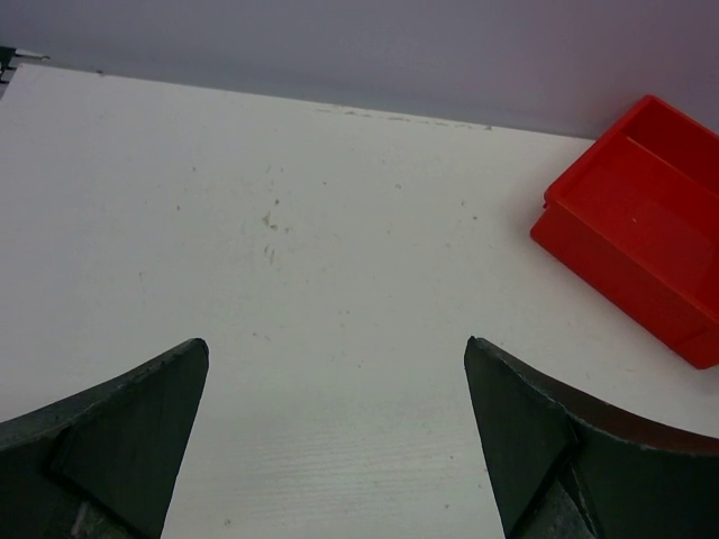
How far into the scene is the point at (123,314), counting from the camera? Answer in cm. approx. 38.6 cm
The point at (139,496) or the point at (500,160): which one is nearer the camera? the point at (139,496)
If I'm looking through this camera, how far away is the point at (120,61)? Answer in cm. approx. 58.7 cm
